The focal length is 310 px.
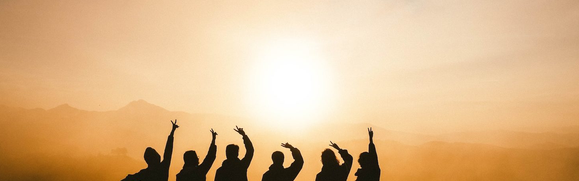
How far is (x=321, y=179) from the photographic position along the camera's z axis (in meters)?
6.89

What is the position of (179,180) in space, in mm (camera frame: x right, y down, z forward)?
(-2305, 1891, 6549)

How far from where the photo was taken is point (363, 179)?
6973mm

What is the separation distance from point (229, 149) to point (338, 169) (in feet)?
7.89

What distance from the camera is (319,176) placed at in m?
6.90

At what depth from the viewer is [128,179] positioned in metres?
6.52

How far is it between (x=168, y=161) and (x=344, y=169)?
12.7ft

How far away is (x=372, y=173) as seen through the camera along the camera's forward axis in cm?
691

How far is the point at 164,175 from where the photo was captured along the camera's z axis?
6.86 m

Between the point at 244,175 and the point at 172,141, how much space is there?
1.81 meters

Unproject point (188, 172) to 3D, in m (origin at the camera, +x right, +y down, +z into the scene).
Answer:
(-2.11, 1.72, 6.54)

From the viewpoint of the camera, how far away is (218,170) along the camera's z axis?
6.85 m

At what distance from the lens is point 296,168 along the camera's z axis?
264 inches

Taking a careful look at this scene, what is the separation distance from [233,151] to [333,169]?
2221 millimetres

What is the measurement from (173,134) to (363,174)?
4366 mm

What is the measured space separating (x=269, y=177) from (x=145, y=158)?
2.64m

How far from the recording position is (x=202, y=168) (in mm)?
6673

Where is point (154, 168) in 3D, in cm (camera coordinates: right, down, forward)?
(-293, 170, 681)
